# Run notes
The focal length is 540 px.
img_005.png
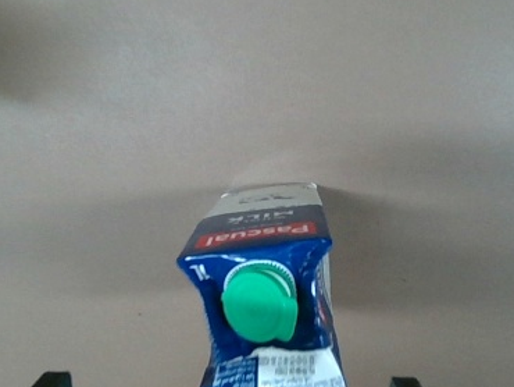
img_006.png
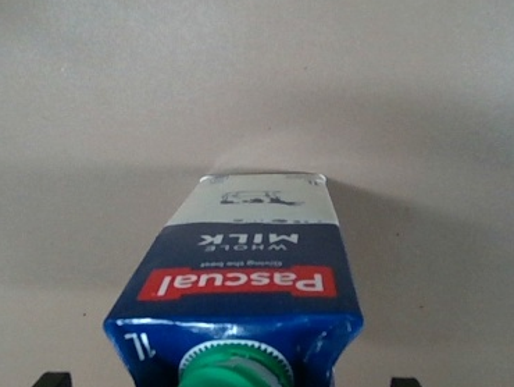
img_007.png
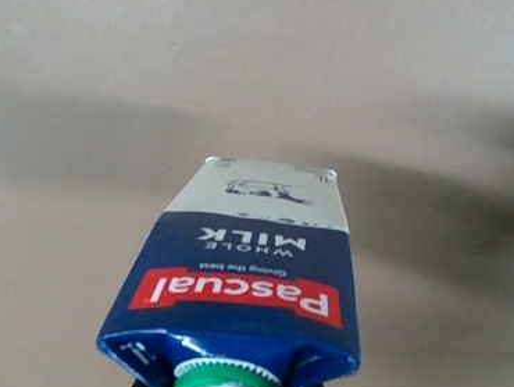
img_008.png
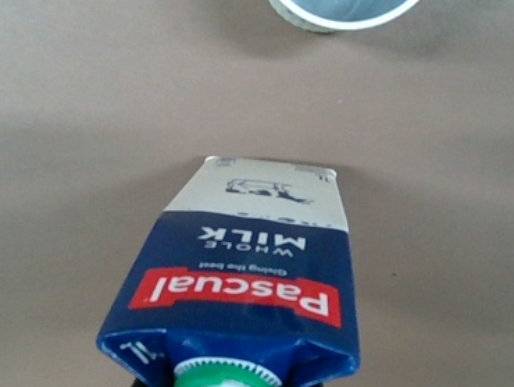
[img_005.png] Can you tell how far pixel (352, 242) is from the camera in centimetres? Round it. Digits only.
43
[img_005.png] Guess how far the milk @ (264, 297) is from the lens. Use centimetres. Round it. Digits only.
23
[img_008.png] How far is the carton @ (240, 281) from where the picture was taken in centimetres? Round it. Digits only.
16
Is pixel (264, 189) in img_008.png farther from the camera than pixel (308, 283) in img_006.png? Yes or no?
yes
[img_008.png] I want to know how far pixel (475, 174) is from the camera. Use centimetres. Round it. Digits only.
34
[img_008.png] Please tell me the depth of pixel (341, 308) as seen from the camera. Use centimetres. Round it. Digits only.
15
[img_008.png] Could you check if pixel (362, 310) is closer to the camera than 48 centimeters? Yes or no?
yes
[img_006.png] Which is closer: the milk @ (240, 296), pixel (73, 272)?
milk @ (240, 296)
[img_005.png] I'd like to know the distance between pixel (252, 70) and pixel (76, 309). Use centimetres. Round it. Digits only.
24
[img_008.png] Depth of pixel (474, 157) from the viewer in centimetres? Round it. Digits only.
34
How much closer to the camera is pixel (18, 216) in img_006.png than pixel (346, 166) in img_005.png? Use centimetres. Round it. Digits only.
8
